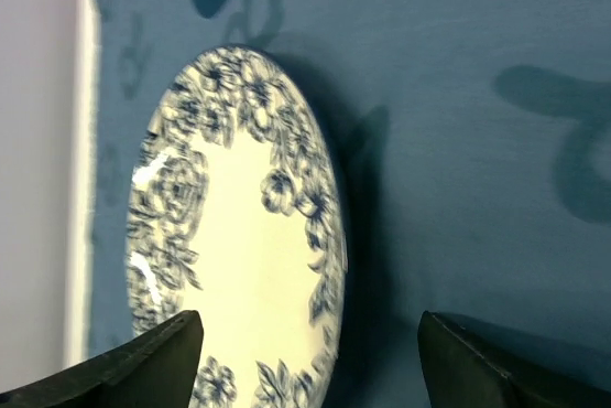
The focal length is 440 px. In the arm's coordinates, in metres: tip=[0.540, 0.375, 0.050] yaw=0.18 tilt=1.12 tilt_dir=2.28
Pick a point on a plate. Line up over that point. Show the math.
Plate: pixel (237, 238)
Going straight down, the gripper lands at: (340, 316)
Gap right in the picture ≈ -0.085 m
Gap up in the picture ≈ 0.035 m
Picture right, in the arm's axes = (cos(yaw), sin(yaw)) = (cos(0.18), sin(0.18)) = (0.984, 0.179)
Picture up, in the arm's axes = (-sin(yaw), cos(yaw)) = (-0.179, 0.984)
Move = gap right × picture right + gap up × picture up = -0.085 × (0.984, 0.179) + 0.035 × (-0.179, 0.984) = (-0.090, 0.019) m
Goal = tip + move = (0.540, 0.375) + (-0.090, 0.019) = (0.450, 0.394) m
Distance to move = √((-0.090)² + 0.019²) = 0.092 m
Lined up before moving (within 0.02 m)? 0.092 ≥ 0.02, so no
